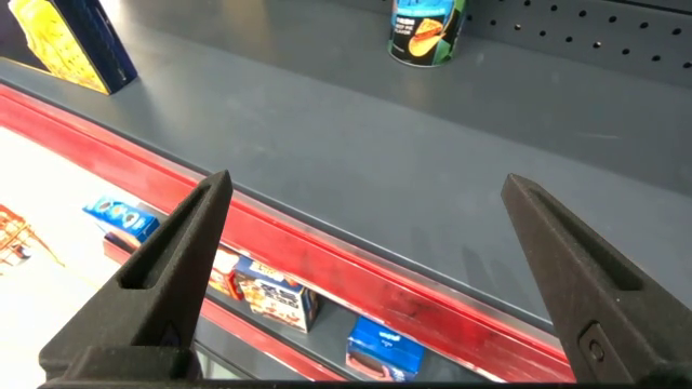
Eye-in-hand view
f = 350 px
**Question:** Estimate the distance from the camera to the spot at (613, 224).
**Answer:** approx. 7.2 inches

**Question:** How far off is the spot at (679, 372) from whoever took this picture?
**Answer:** approx. 2.4 inches

**Question:** what depth is the spot at (130, 270) at
**Answer:** approx. 3.1 inches

**Question:** how far apart the spot at (604, 299) and the spot at (653, 242)
**Answer:** approx. 5.5 inches

**Question:** Find the real distance, not the image one, between the spot at (130, 270) and the spot at (679, 372).
**Answer:** approx. 4.3 inches

**Question:** What is the Euclidean distance between the spot at (613, 224) and the spot at (575, 236)?
**Answer:** approx. 4.7 inches

**Question:** Less than 6 inches between the lens and the spot at (587, 283)? (yes/no)
**Answer:** yes

